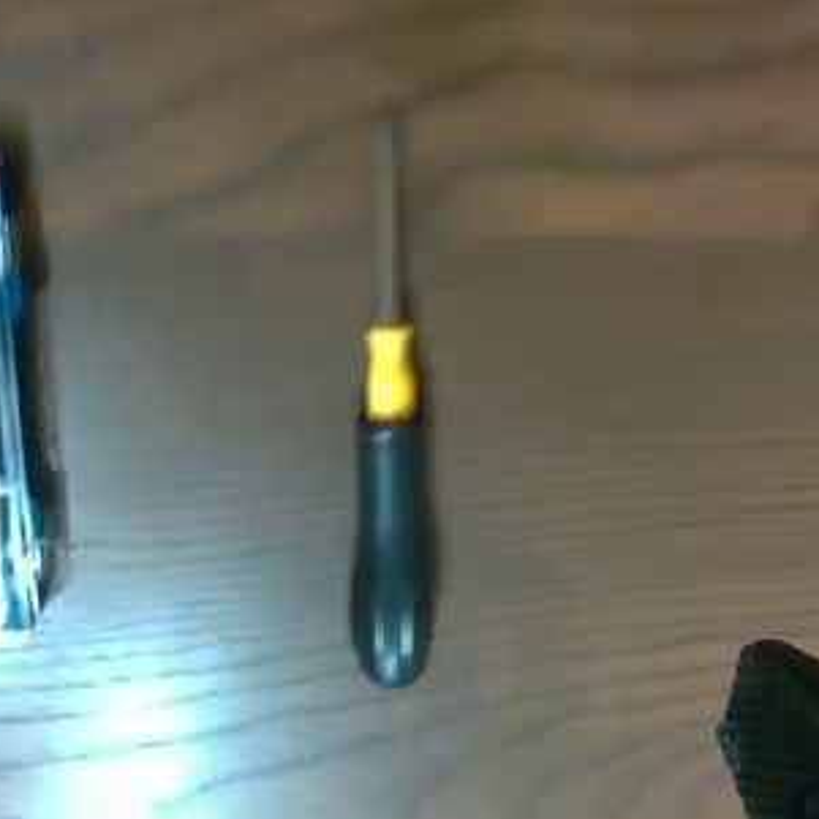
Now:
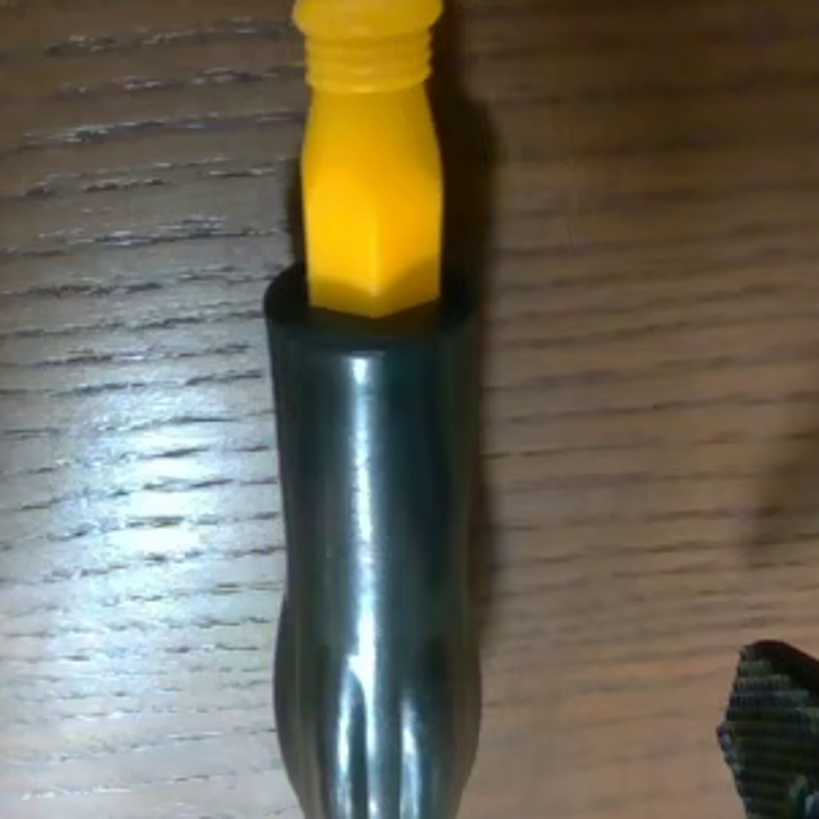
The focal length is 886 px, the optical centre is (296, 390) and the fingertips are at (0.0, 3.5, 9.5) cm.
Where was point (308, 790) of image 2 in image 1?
[360, 642]
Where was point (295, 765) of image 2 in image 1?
[357, 637]
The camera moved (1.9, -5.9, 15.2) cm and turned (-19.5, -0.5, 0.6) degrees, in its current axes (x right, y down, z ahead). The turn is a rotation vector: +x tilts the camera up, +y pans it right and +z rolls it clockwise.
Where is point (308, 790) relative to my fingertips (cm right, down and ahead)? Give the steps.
Match in image 1: (360, 642)
Lens distortion: small
With the camera's turn undone = (360, 642) rotated by (19.5, 0.5, -0.6) degrees = (366, 333)
Parallax in y = 333 - 790 = -457 px
Pixels from centre = 333 - 390 = -57 px
Depth = (focal length * move down - pixels from centre * move ahead) / parallax = (886 * (-5.9) - (-57) * 15.2) / (-457) = (-5227.4 - (-866.4)) / (-457) = -4361 / (-457) = 9.5 cm
Right of the camera = (x - centre x) * depth / focal length = (308 - 296) * 9.5 / 886 = 0.1 cm
Down from the camera = (y - centre y) * depth / focal length = (790 - 390) * 9.5 / 886 = 4.3 cm
Offset = (right, down, depth) - fingertips = (0.1, 4.3, 9.5) - (0.0, 3.5, 9.5) = (0.1, 0.8, 0.0) cm
Would closing now pinch that exact spot? yes
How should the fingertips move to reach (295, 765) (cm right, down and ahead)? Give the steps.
Match in image 1: (357, 637)
Lens distortion: small
With the camera's turn undone = (357, 637) rotated by (19.5, 0.5, -0.6) degrees = (364, 329)
Parallax in y = 329 - 765 = -436 px
Pixels from centre = 329 - 390 = -61 px
Depth = (focal length * move down - pixels from centre * move ahead) / parallax = (886 * (-5.9) - (-61) * 15.2) / (-436) = (-5227.4 - (-927.2)) / (-436) = -4300.2 / (-436) = 9.9 cm
Right of the camera = (x - centre x) * depth / focal length = (295 - 296) * 9.9 / 886 = 0.0 cm
Down from the camera = (y - centre y) * depth / focal length = (765 - 390) * 9.9 / 886 = 4.2 cm
Offset = (right, down, depth) - fingertips = (0.0, 4.2, 9.9) - (0.0, 3.5, 9.5) = (0.0, 0.7, 0.4) cm
Would closing now pinch that exact spot? yes
